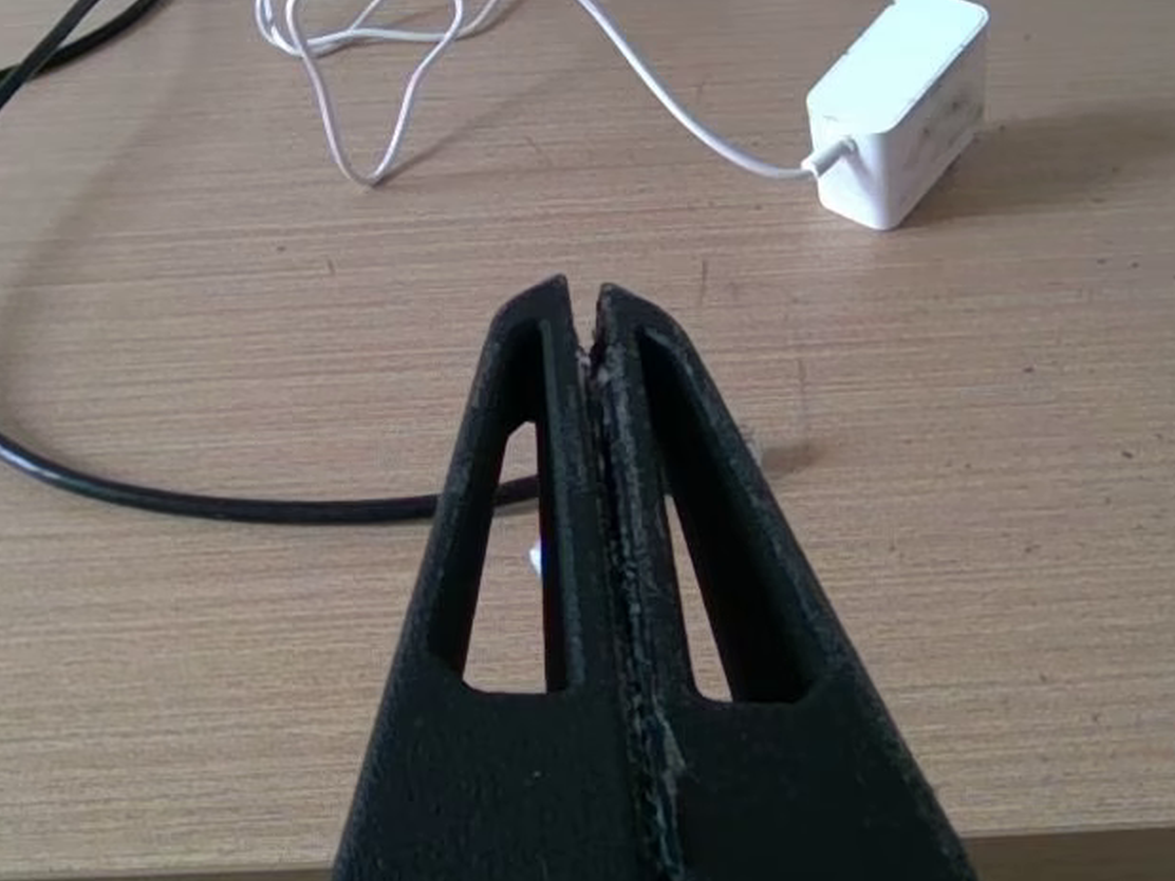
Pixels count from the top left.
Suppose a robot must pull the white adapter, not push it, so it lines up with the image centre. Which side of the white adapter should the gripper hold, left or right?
Left.
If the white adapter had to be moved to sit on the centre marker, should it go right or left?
Left.
